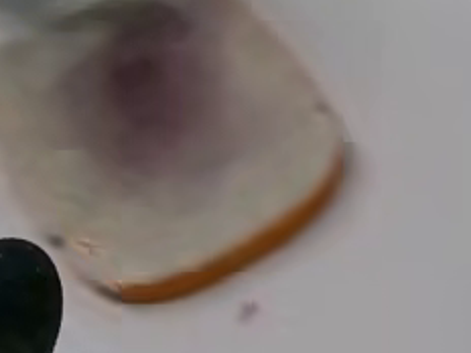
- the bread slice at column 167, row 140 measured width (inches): 4.0
